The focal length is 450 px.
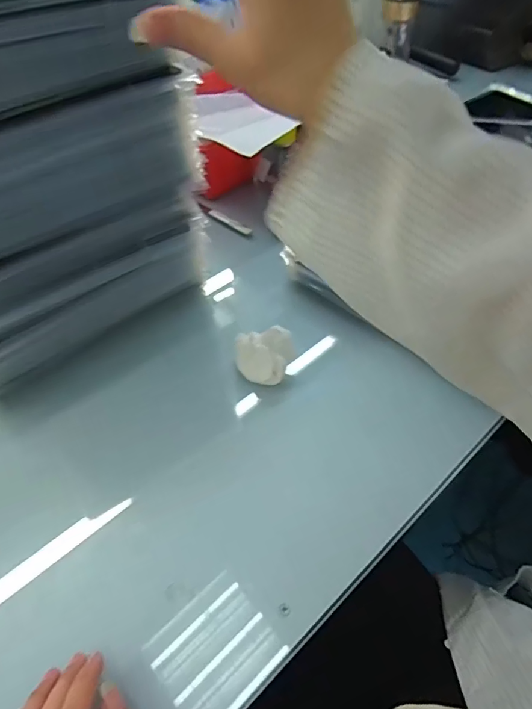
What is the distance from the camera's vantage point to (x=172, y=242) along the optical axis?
0.47 m

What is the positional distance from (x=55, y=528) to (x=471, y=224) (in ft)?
1.77

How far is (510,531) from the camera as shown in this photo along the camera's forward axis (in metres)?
0.70

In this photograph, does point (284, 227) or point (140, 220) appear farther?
point (140, 220)

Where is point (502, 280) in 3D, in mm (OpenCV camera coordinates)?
(130, -41, 247)

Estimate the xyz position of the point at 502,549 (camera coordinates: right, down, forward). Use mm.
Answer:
(373, 307, 706)

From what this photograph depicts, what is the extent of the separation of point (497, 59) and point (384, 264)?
1.14 m

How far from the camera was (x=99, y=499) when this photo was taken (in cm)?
55.5

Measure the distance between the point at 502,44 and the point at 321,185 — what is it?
1.13m

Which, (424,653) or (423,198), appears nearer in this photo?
(423,198)

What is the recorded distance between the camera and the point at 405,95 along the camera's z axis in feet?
0.75

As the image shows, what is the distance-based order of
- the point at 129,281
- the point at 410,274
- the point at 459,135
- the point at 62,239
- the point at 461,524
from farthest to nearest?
the point at 461,524 → the point at 129,281 → the point at 62,239 → the point at 410,274 → the point at 459,135

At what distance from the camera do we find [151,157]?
40.5cm

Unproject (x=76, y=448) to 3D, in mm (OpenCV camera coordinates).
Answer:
(-222, 110, 526)

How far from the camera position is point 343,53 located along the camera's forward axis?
0.763ft

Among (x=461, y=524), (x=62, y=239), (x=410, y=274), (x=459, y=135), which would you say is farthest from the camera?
(x=461, y=524)

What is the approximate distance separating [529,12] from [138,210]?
1094 mm

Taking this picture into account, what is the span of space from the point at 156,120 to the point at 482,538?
2.465 feet

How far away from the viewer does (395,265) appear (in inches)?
10.65

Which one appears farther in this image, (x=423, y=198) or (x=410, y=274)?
(x=410, y=274)

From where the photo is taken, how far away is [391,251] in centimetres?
26.5

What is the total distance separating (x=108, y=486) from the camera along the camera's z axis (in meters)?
0.56

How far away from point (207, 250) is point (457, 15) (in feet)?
3.11
